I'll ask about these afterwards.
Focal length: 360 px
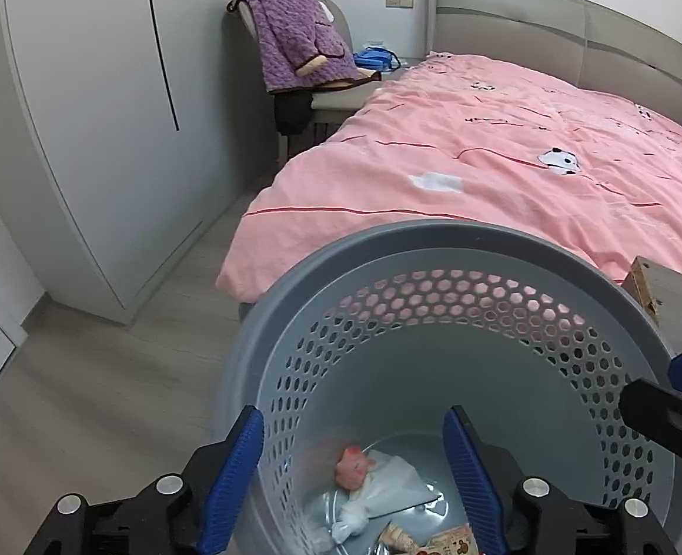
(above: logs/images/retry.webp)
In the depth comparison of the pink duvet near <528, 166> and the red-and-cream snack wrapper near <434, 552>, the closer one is the red-and-cream snack wrapper.
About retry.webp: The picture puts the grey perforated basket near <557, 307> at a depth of 0.229 meters.
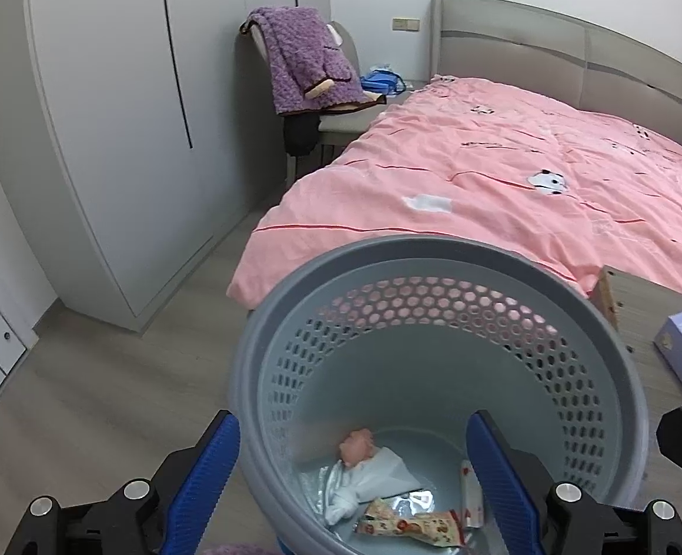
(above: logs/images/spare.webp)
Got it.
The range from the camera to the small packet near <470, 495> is 0.332 meters.
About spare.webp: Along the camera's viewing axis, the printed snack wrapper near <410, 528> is 0.296 meters out.
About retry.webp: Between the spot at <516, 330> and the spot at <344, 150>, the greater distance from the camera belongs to the spot at <344, 150>.
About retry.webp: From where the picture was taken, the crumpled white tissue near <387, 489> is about 0.324 meters away.
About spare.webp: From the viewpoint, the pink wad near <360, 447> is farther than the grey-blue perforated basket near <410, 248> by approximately 0.090 meters.
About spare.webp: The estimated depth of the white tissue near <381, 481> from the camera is 0.361 meters.
